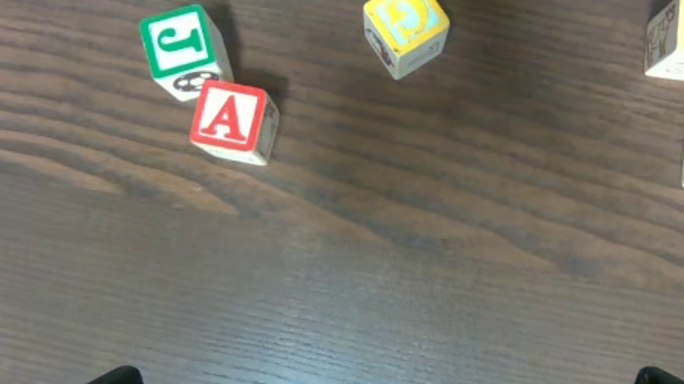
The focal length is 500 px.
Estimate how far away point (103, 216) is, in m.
0.251
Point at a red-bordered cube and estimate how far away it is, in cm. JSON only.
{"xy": [234, 123], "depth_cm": 22.2}
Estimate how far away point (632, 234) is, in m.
0.249
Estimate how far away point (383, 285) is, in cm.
24.8
